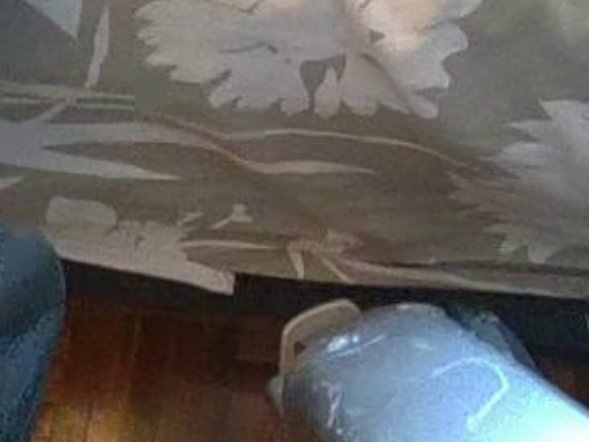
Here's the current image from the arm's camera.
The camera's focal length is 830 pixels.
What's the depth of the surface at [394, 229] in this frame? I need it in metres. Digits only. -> 0.372
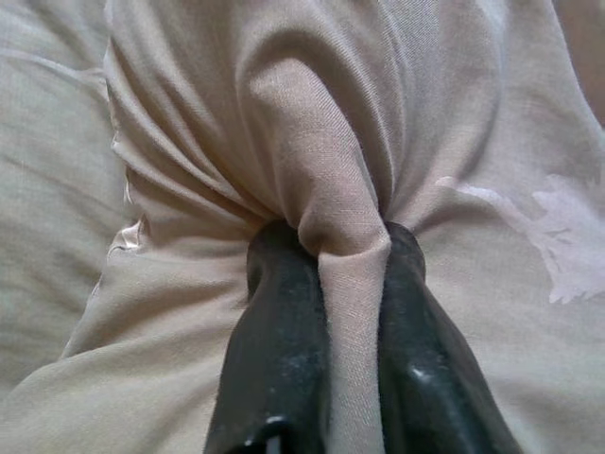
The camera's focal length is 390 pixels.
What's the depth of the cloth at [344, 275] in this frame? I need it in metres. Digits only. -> 0.063
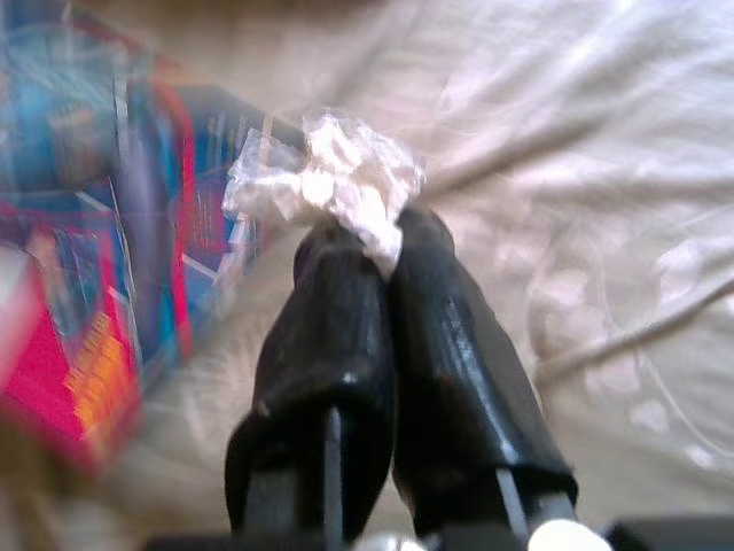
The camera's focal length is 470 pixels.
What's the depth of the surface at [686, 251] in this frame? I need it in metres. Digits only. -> 0.230
